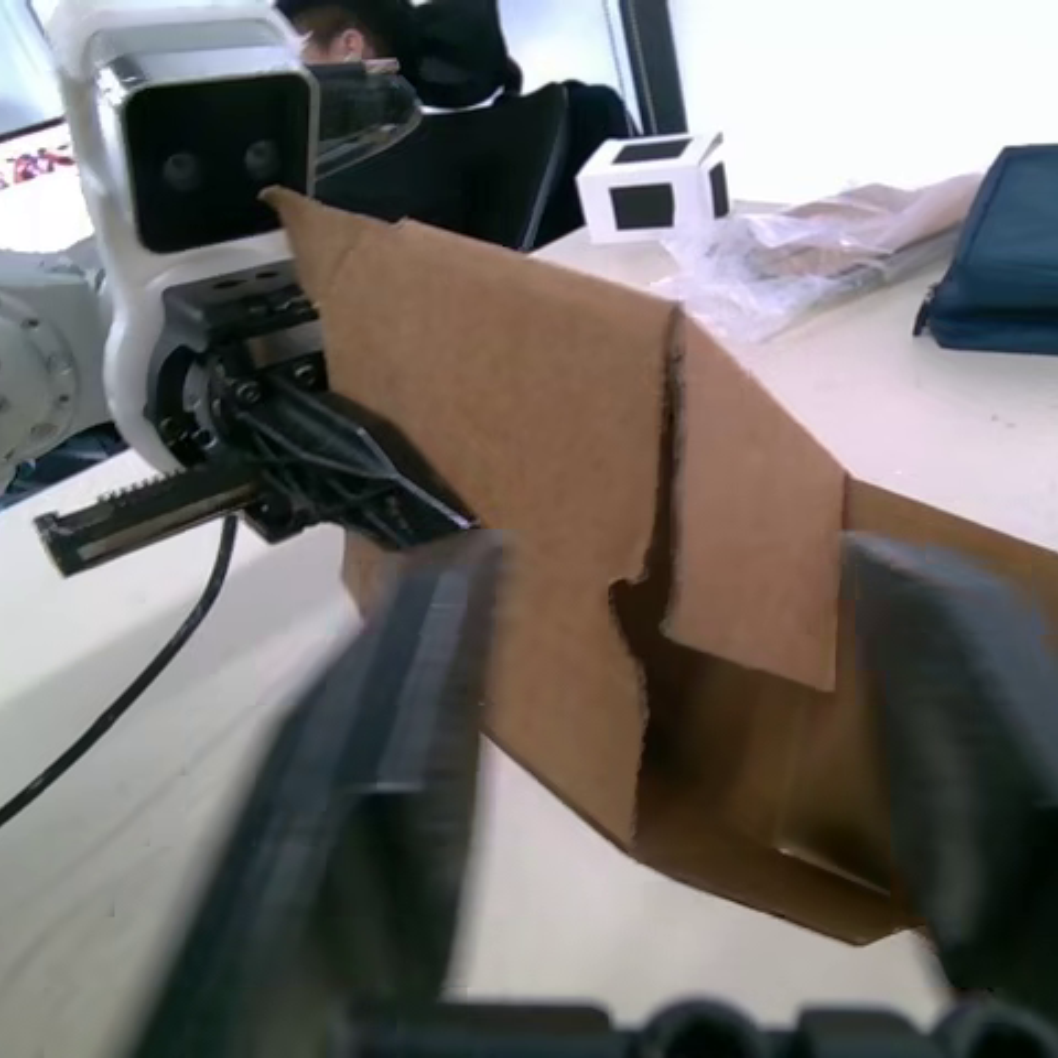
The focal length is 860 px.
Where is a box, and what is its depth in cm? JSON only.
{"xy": [660, 186], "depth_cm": 75.2}
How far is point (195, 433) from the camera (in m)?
0.21
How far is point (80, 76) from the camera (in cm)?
17.2
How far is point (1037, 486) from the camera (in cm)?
38.6
